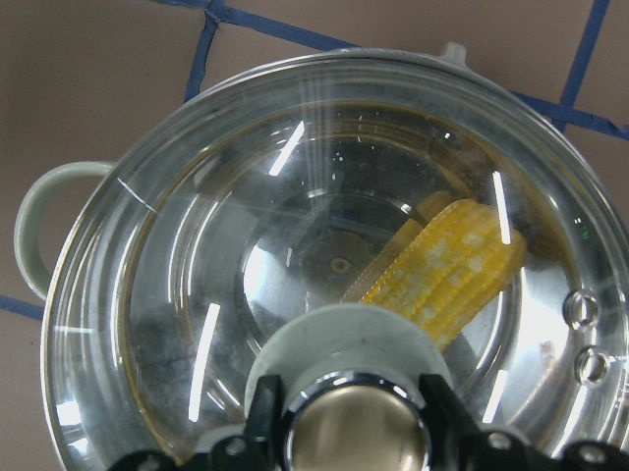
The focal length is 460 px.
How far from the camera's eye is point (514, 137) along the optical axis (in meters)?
0.184

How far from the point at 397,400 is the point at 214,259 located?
0.156m

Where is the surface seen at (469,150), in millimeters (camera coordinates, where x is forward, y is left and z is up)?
(200, -67, 37)

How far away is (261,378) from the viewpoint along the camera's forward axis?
0.151 metres

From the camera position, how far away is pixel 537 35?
297 millimetres

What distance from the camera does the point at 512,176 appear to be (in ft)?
0.647

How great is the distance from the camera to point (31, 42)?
1.012 ft

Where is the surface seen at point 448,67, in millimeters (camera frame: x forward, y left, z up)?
(174, -50, 64)

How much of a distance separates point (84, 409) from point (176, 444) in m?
0.046

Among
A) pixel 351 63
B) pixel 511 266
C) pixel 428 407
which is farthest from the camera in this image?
pixel 511 266

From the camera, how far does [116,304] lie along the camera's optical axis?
199 millimetres

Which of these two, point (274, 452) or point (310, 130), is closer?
point (274, 452)

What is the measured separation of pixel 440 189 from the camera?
0.807 feet

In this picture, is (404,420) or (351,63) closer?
(404,420)

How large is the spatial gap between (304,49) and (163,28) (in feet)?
0.311

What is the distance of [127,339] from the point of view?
20.4cm

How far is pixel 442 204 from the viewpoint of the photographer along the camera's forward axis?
240 mm

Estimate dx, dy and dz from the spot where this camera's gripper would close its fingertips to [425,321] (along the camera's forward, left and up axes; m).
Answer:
(0.064, -0.041, 0.015)

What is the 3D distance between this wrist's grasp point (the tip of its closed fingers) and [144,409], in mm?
103

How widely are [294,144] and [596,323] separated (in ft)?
0.515

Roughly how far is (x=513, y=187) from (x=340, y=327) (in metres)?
0.108

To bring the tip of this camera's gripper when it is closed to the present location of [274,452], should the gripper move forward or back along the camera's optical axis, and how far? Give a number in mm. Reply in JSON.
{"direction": "back", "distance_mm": 31}

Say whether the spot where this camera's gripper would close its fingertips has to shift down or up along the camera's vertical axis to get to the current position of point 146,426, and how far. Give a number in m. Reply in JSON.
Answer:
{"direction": "down", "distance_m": 0.029}

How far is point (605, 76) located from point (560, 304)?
18.3 cm

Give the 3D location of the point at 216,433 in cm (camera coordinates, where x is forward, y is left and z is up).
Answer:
(23.0, 5.0, -10.0)

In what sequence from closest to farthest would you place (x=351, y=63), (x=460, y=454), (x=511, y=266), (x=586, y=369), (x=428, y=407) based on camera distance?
(x=460, y=454) → (x=428, y=407) → (x=351, y=63) → (x=586, y=369) → (x=511, y=266)

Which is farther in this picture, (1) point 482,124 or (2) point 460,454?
(1) point 482,124
